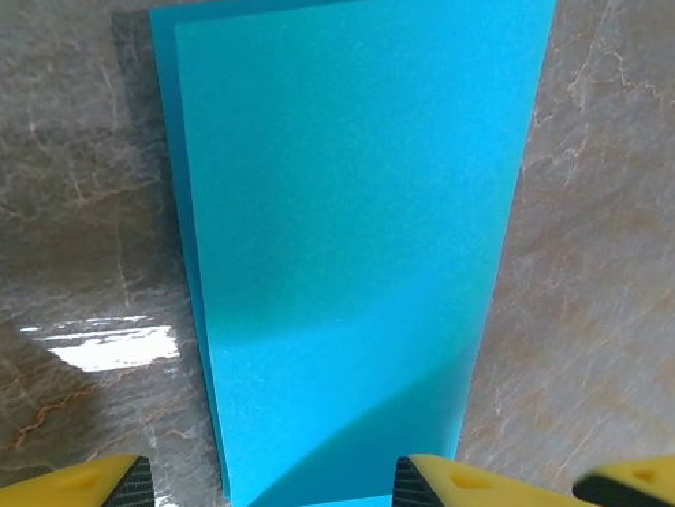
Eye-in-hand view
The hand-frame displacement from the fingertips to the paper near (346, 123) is 1.2 centimetres to the right, 5.6 centimetres up and 2.4 centimetres forward.
